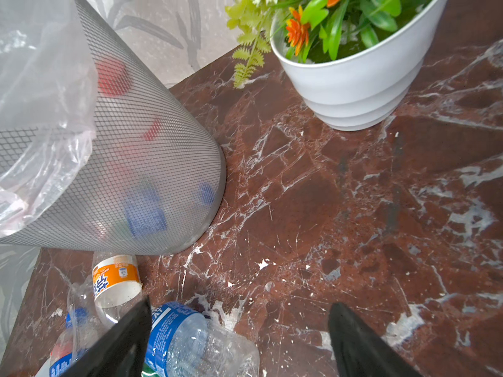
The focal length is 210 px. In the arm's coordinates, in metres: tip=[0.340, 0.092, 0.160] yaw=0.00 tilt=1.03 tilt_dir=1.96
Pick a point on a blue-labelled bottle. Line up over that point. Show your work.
Blue-labelled bottle: pixel (191, 339)
Where the gripper would land: (315, 305)
Gap right in the picture ≈ -0.113 m
Gap up in the picture ≈ -0.028 m
Picture right, in the arm's axes = (cos(yaw), sin(yaw)) = (cos(0.00), sin(0.00)) = (1.000, 0.000)
Picture up, in the arm's axes = (-sin(yaw), cos(yaw)) = (0.000, 1.000)
Move = gap right × picture right + gap up × picture up = -0.113 × (1.000, 0.000) + (-0.028) × (0.000, 1.000) = (-0.113, -0.028) m
Target = tip + move = (0.340, 0.092) + (-0.113, -0.028) = (0.227, 0.064) m
Length of the move = √((-0.113)² + (-0.028)²) = 0.116 m
Already lined up (within 0.02 m)? 0.116 ≥ 0.02, so no
